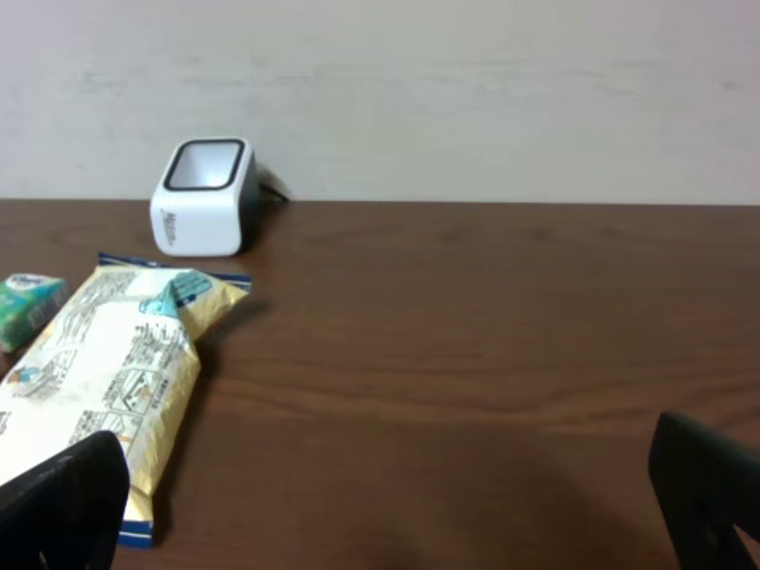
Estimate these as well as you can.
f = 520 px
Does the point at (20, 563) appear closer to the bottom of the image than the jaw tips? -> Yes.
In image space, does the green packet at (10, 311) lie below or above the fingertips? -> Above.
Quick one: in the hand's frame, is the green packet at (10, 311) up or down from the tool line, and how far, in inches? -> Down by 4 in.
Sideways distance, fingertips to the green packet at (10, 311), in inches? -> Left by 11 in.
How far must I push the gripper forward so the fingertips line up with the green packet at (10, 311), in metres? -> 0.27 m.
